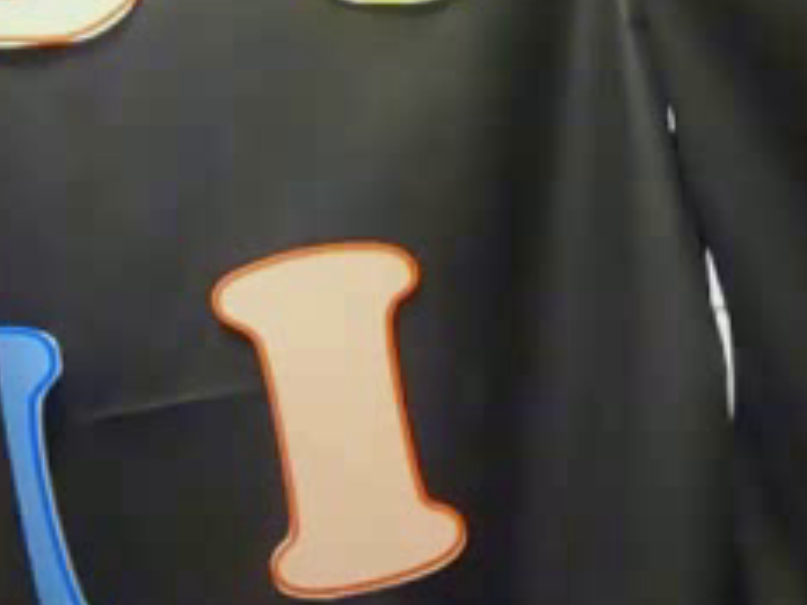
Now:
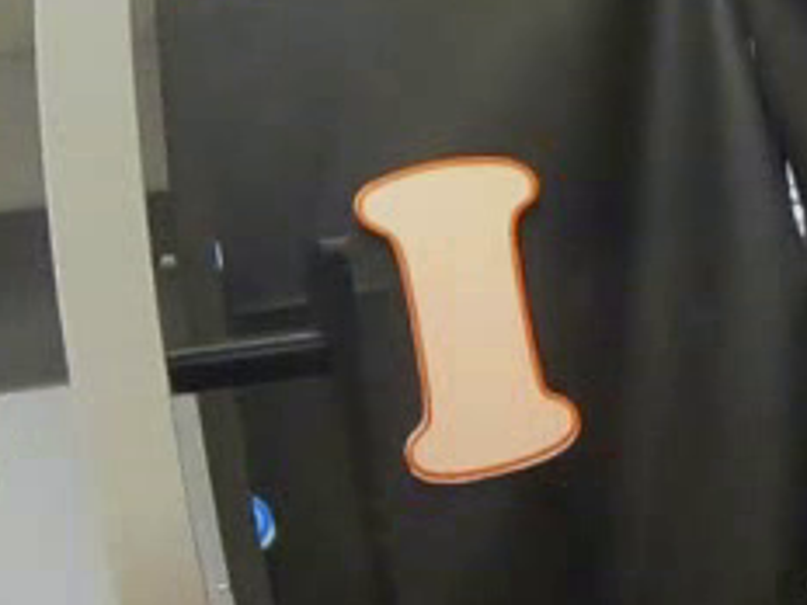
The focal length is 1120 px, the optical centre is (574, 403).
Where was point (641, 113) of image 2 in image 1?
[547, 190]
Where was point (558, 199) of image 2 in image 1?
[443, 289]
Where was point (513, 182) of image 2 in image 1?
[389, 271]
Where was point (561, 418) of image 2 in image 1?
[445, 530]
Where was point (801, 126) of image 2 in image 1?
[719, 207]
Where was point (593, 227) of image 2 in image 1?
[487, 319]
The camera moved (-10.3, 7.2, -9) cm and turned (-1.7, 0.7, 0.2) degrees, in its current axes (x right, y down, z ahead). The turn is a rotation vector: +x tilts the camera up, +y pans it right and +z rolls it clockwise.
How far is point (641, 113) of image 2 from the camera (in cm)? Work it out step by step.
Same point in image 1: (547, 190)
Lens distortion: too large to triangulate
Depth by eye ≈ 103.8 cm
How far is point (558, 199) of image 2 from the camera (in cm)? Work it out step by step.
Same point in image 1: (443, 289)
Lens distortion: too large to triangulate
Depth by eye ≈ 99.0 cm
